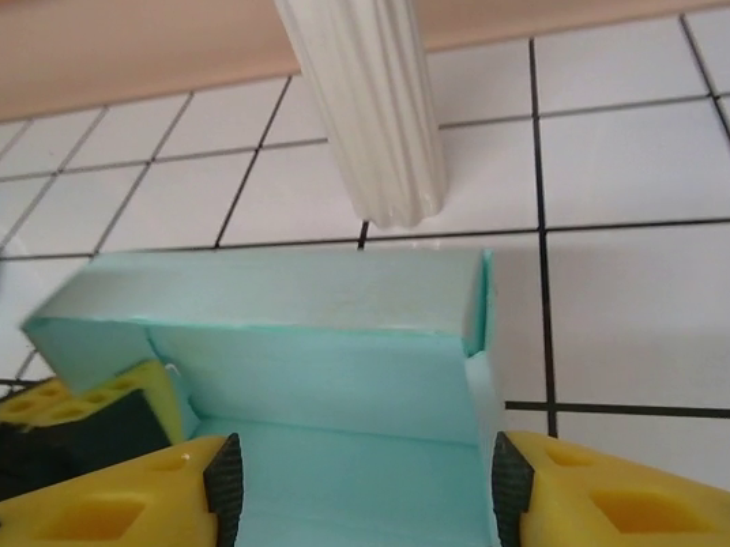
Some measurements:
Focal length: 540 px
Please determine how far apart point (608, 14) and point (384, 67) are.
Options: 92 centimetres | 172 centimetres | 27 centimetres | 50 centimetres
27 centimetres
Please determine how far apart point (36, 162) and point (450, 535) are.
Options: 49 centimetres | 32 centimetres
49 centimetres
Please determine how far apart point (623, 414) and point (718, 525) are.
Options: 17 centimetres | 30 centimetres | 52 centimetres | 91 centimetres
17 centimetres
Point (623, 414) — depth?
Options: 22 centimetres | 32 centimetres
22 centimetres
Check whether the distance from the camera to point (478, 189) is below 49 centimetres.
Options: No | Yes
Yes
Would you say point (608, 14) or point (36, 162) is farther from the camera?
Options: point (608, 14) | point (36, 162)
point (36, 162)
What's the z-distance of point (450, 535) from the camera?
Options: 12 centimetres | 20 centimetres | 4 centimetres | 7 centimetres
20 centimetres
